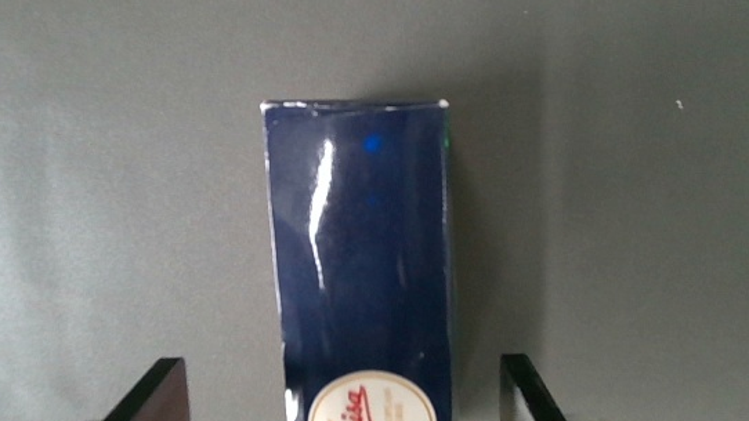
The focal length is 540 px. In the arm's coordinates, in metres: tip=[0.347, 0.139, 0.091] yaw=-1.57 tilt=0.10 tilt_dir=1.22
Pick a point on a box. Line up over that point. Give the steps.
Box: pixel (361, 287)
Spot straight below the gripper: (338, 355)
Error right in the picture ≈ 0.012 m
Error up in the picture ≈ 0.034 m
Picture right, in the arm's axes = (cos(yaw), sin(yaw)) = (cos(-1.57), sin(-1.57)) = (0.001, -1.000)
Picture up, in the arm's axes = (-sin(yaw), cos(yaw)) = (1.000, 0.001)
Move = error right × picture right + error up × picture up = 0.012 × (0.001, -1.000) + 0.034 × (1.000, 0.001) = (0.034, -0.012) m
New position = tip + move = (0.347, 0.139) + (0.034, -0.012) = (0.381, 0.127) m
Length of the move = √(0.034² + (-0.012)²) = 0.036 m
Lined up to begin with (within 0.02 m)? 0.036 ≥ 0.02, so no
